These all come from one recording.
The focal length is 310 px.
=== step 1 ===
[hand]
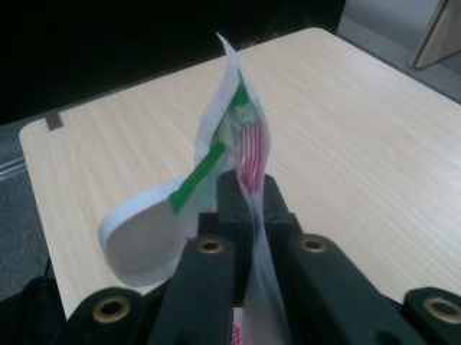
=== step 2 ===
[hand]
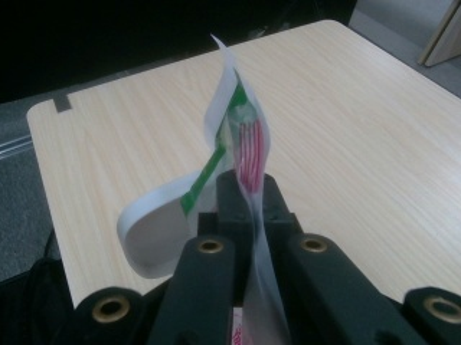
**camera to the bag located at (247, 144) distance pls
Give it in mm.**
101

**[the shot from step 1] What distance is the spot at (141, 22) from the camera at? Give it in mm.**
979

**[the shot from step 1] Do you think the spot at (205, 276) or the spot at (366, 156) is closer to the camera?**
spot at (205, 276)

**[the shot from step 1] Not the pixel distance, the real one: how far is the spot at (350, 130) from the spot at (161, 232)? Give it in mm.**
358

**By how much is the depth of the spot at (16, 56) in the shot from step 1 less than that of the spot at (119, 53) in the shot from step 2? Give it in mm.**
148

